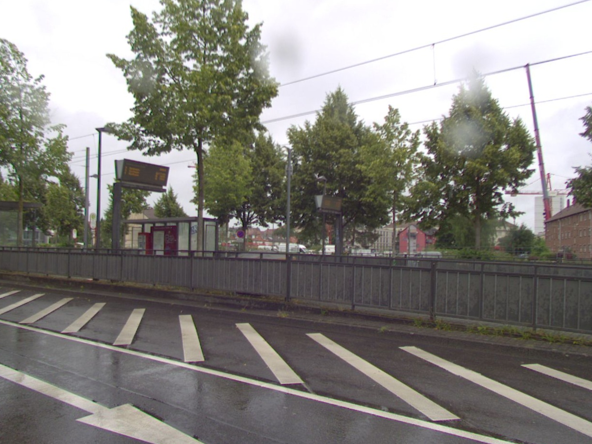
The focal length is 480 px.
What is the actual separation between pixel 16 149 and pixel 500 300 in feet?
54.8

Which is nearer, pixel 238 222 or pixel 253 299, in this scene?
pixel 253 299

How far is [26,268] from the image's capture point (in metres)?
15.9

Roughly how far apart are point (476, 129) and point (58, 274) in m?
24.0

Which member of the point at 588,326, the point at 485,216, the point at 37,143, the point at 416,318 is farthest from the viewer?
the point at 485,216

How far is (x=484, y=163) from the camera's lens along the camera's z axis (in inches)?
1135

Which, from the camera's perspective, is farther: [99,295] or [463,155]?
[463,155]

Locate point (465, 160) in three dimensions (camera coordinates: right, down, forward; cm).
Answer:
(1026, -363, 3019)

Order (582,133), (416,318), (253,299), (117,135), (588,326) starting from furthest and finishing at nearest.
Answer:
(582,133)
(117,135)
(253,299)
(416,318)
(588,326)

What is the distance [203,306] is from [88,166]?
29.7m

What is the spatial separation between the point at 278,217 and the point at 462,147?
53.7 feet

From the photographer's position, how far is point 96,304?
1172 cm

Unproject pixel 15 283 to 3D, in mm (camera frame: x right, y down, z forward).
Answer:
(-9639, 2056, 15703)

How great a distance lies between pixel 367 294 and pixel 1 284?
44.2 ft

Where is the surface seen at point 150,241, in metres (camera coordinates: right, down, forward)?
(-9.79, 1.24, 31.35)

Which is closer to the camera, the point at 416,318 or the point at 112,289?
the point at 416,318

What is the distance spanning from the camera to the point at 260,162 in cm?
4083

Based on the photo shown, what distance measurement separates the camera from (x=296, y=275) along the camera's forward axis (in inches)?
365

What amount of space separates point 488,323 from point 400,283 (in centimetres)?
142

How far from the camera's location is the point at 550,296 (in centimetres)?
682

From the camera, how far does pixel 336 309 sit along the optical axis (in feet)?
28.6

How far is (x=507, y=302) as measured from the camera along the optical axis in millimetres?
7094

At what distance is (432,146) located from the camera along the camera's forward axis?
3078cm
